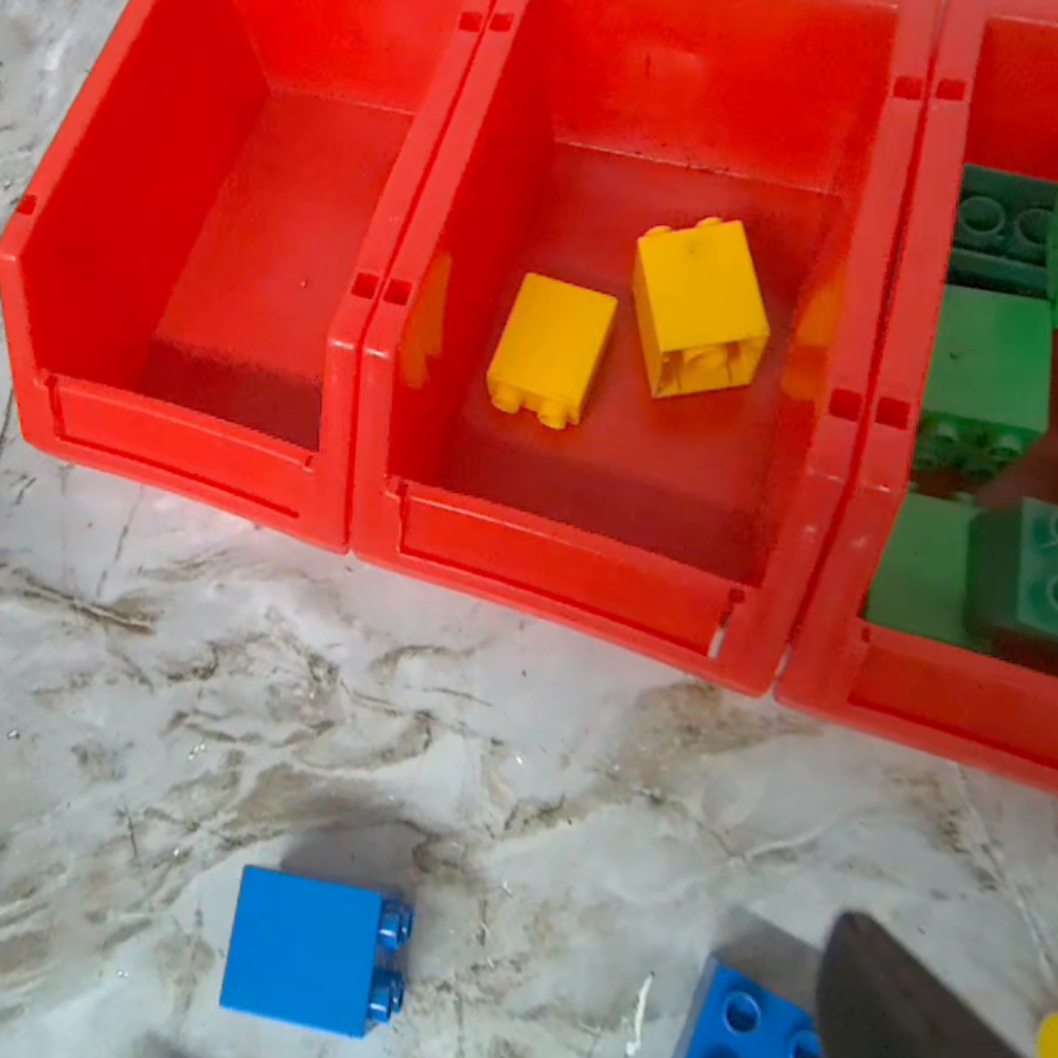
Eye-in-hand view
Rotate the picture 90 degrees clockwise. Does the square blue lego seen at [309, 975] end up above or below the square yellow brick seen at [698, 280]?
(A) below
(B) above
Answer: (B) above
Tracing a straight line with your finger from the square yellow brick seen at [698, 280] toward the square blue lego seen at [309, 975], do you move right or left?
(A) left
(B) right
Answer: (A) left
